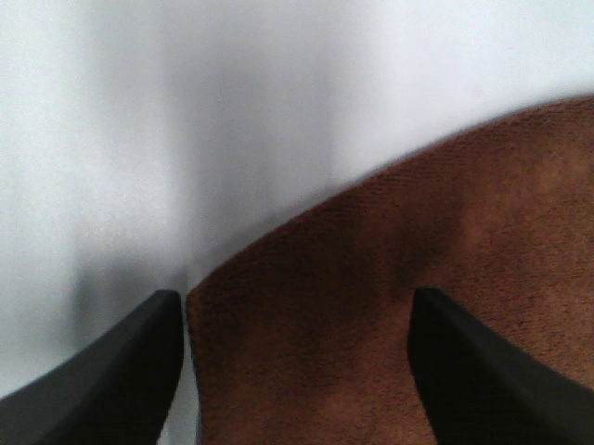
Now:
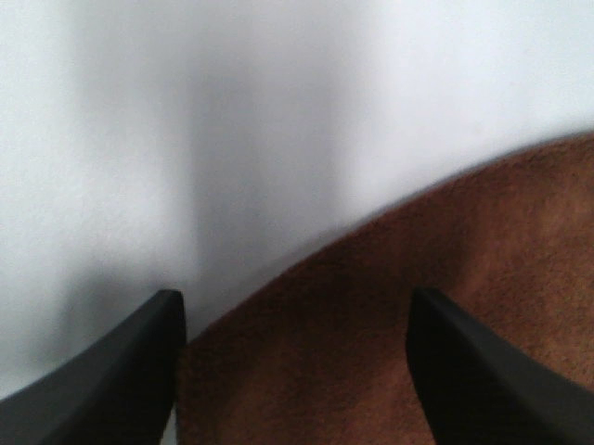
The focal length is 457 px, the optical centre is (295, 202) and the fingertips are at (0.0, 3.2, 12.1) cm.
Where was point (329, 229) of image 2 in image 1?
[334, 180]
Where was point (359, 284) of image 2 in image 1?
[364, 231]
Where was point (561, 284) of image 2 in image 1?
[559, 238]
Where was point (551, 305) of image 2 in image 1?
[551, 258]
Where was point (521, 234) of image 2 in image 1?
[520, 189]
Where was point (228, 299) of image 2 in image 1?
[236, 241]
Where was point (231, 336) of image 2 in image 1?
[238, 272]
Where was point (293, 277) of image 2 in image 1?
[300, 222]
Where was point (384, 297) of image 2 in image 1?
[388, 245]
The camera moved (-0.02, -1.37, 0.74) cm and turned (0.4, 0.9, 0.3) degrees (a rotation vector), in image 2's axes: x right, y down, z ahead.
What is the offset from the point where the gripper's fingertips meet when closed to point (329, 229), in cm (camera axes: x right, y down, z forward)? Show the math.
In image 1: (334, 180)
Lens distortion: small
Without the rotation = (334, 180) rotated by (-0.4, -0.9, -0.3) degrees = (327, 183)
Disparity in y = 183 − 229 = -46 px
Pixels from centre = 183 − 202 = -19 px
Depth = (focal length × move down − pixels from centre × move ahead) ÷ disparity = (457 × (-1.37) − (-19) × 0.74) ÷ (-46) = (-626.09 − (-14.06)) ÷ (-46) = -612.03 ÷ (-46) = 13.3 cm
Right of the camera = (x − centre x) × depth ÷ focal length = (329 − 295) × 13.3 ÷ 457 = 1.0 cm
Down from the camera = (y − centre y) × depth ÷ focal length = (229 − 202) × 13.3 ÷ 457 = 0.8 cm
Offset = (right, down, depth) − fingertips = (1.0, 0.8, 13.3) − (0.0, 3.2, 12.1) = (1.0, -2.4, 1.2) cm
Would closing now pinch that exact spot? no
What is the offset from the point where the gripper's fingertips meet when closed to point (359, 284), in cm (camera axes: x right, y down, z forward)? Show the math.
In image 1: (364, 231)
Lens distortion: small
Without the rotation = (364, 231) rotated by (-0.4, -0.9, -0.3) degrees = (357, 234)
Disparity in y = 234 − 284 = -50 px
Pixels from centre = 234 − 202 = 32 px
Depth = (focal length × move down − pixels from centre × move ahead) ÷ disparity = (457 × (-1.37) − 32 × 0.74) ÷ (-50) = (-626.09 − 23.68) ÷ (-50) = -649.77 ÷ (-50) = 13.0 cm
Right of the camera = (x − centre x) × depth ÷ focal length = (359 − 295) × 13.0 ÷ 457 = 1.8 cm
Down from the camera = (y − centre y) × depth ÷ focal length = (284 − 202) × 13.0 ÷ 457 = 2.3 cm
Offset = (right, down, depth) − fingertips = (1.8, 2.3, 13.0) − (0.0, 3.2, 12.1) = (1.8, -0.9, 0.9) cm
Would closing now pinch that exact spot? maybe
